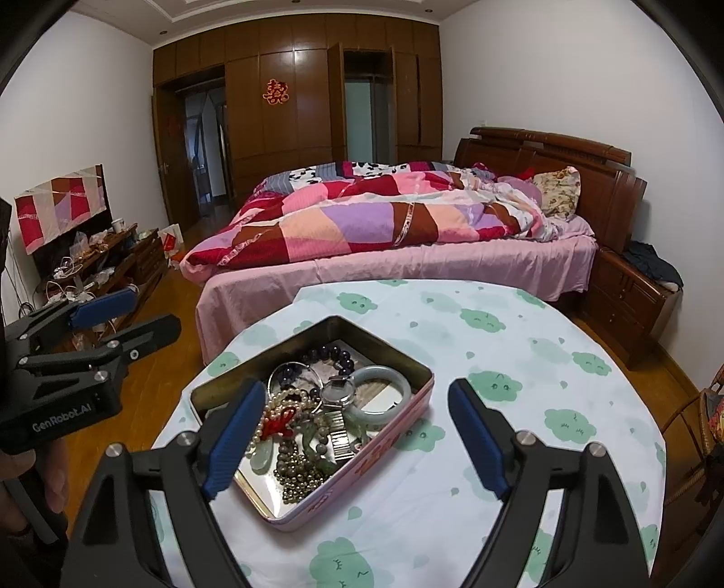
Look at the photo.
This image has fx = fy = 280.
Point (178, 157): less than 1100 millimetres from camera?
Answer:
no
Point (311, 194): less than 1900 millimetres from camera?
Answer:
yes
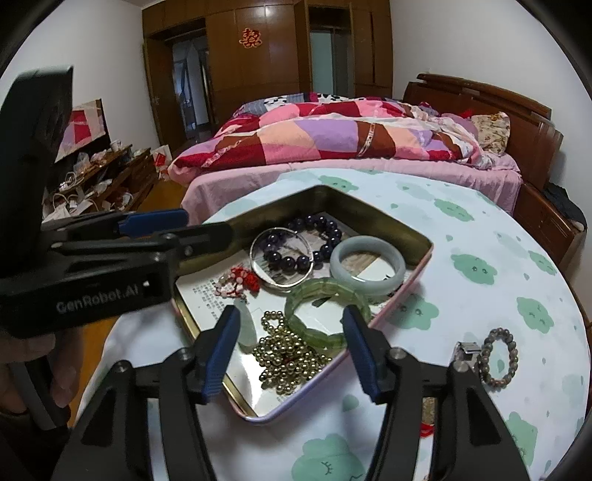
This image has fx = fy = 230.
Point (311, 217): less than 100 millimetres from camera?
Answer:
no
Point (222, 95): less than 1000 millimetres from camera?
Answer:
no
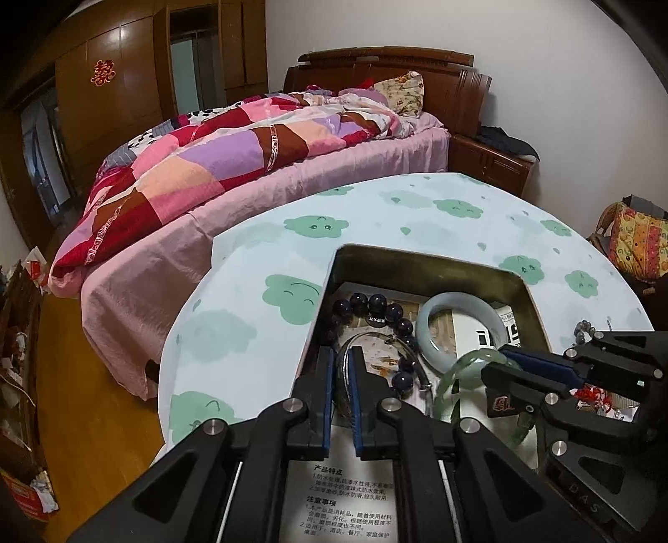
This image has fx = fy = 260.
Point (206, 322): less than 100 millimetres from camera?
Answer:
no
Point (517, 427): less than 240 millimetres from camera?
Answer:
yes
